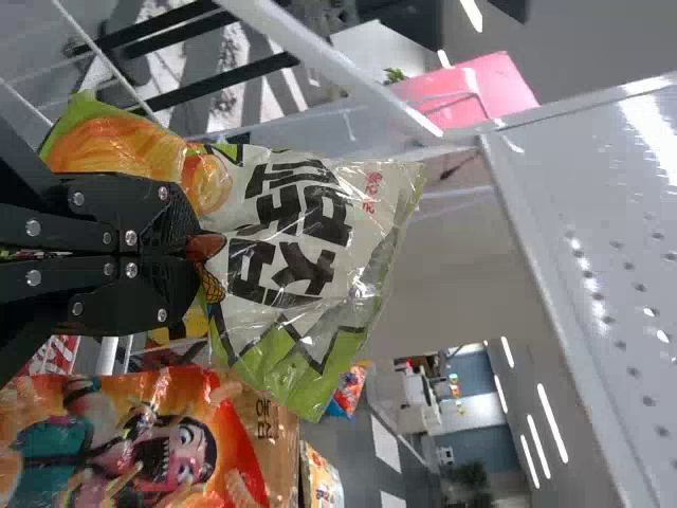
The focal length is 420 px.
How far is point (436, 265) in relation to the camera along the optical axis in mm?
1537

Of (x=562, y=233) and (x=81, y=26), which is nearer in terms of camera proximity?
(x=562, y=233)

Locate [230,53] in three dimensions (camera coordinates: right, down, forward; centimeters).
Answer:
(-94.7, -166.4, 347.2)

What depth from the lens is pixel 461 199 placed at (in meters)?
1.571

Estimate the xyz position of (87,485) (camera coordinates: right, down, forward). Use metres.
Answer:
(-0.127, 0.117, 0.205)

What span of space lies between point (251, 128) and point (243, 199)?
2059 millimetres

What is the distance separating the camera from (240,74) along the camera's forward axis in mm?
1787

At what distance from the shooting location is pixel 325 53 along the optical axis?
282 mm

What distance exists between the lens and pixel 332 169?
0.679 ft

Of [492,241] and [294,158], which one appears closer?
[294,158]

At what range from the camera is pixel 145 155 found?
200mm

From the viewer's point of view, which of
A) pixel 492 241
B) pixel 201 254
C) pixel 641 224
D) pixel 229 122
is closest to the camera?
pixel 201 254

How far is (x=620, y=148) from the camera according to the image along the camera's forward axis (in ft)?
1.021

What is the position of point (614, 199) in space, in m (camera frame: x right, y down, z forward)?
(0.190, -0.037, 0.290)

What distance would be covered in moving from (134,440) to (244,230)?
0.139 m

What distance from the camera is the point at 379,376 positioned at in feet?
19.292

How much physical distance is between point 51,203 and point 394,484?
6.664m

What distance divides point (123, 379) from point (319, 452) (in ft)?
3.911

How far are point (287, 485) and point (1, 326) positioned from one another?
20.9 centimetres

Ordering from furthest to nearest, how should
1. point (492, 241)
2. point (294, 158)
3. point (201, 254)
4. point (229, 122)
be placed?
point (229, 122), point (492, 241), point (294, 158), point (201, 254)

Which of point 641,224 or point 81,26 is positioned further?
point 81,26

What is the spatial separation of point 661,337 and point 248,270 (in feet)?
0.775

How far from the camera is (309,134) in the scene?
1962 mm
